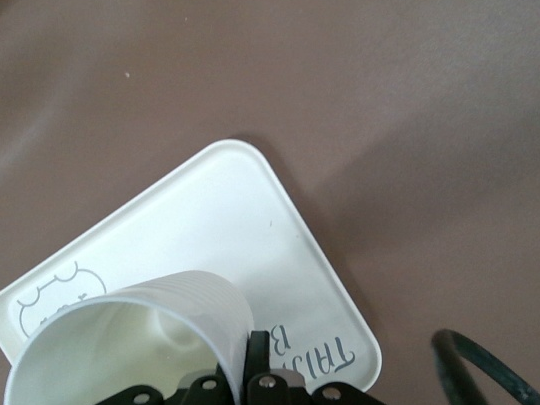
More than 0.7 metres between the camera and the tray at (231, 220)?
no

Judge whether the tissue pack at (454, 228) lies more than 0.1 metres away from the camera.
no tissue pack in view

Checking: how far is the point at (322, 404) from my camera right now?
0.105 metres

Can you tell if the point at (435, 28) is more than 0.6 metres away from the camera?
no

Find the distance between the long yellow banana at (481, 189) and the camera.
long yellow banana not found

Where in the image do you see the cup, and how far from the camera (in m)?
(131, 349), 0.182 metres

